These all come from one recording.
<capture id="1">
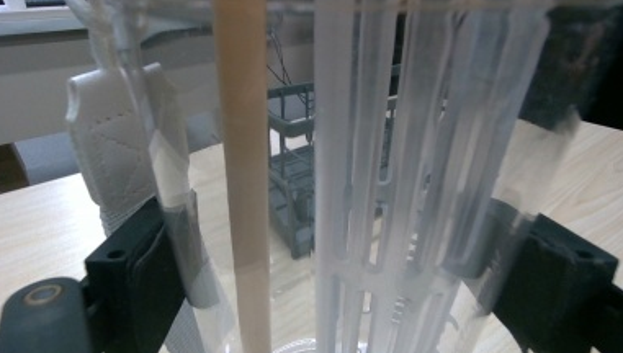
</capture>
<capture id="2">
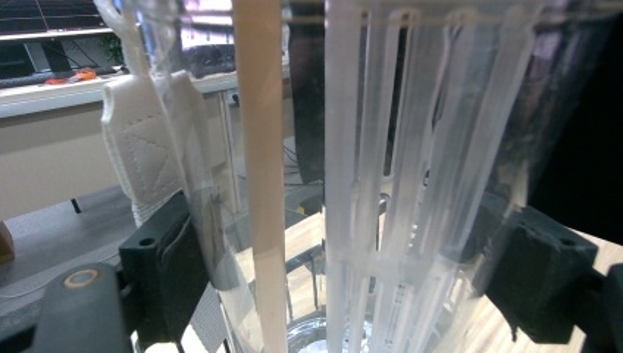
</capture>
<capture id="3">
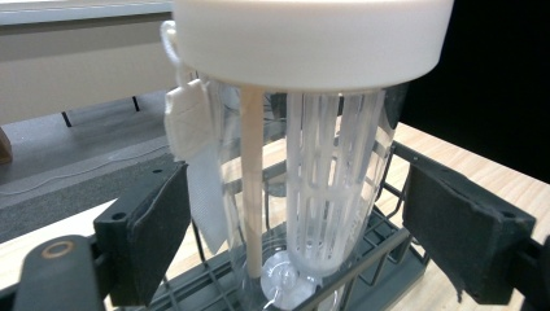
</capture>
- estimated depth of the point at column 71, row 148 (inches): 60
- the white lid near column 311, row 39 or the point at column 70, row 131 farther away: point at column 70, row 131
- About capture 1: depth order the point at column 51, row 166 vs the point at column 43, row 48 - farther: point at column 51, row 166
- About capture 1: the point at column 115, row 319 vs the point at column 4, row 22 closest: point at column 115, row 319
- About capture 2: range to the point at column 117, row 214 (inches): 68
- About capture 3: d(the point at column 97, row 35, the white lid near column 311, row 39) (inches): 55
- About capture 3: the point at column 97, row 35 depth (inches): 45
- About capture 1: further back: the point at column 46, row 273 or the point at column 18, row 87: point at column 18, row 87
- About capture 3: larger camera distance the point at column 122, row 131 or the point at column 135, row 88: point at column 122, row 131
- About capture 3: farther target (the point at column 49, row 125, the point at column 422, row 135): point at column 49, row 125
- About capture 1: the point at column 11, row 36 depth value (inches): 44
